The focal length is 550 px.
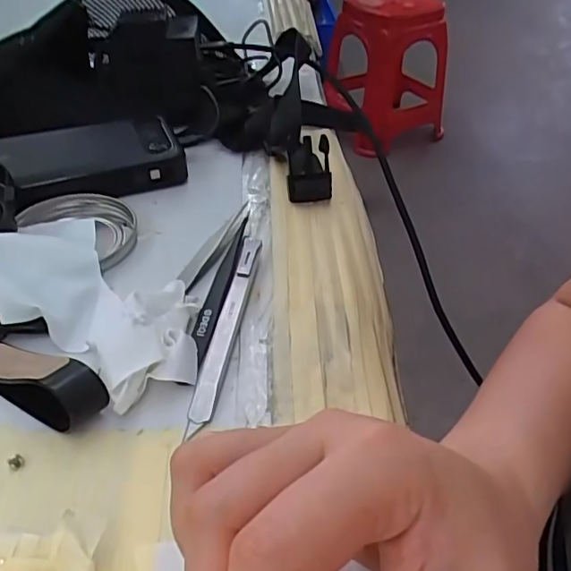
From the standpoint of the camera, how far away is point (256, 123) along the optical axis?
1.462ft

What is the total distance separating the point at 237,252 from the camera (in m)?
0.331

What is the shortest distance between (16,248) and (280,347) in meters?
0.160

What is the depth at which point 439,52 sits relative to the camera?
2013 millimetres

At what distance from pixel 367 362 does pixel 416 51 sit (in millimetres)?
1983

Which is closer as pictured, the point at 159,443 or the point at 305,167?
the point at 159,443

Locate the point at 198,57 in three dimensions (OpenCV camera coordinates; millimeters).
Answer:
(-77, -201, 489)

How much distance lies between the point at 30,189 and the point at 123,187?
6.0 centimetres

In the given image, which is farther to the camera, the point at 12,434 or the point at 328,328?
the point at 328,328

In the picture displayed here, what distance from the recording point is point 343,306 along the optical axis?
0.301 metres

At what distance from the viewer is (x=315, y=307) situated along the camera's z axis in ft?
0.987

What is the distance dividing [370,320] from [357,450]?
162 mm

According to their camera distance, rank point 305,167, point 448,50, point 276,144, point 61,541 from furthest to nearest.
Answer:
point 448,50, point 276,144, point 305,167, point 61,541

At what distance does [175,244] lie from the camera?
357 millimetres

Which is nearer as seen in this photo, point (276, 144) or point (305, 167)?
point (305, 167)

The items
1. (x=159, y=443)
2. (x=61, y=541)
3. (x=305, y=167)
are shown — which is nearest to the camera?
(x=61, y=541)

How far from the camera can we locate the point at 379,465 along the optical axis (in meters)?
0.140

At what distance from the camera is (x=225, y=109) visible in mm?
451

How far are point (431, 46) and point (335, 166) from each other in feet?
6.045

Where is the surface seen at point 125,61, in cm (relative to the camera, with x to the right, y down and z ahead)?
(-13.5, -18.9, 46.8)

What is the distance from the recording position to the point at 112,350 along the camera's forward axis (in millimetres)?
257

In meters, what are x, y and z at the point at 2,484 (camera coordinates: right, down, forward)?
(-0.117, 0.082, 0.229)

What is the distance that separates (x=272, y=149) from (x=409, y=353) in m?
0.973
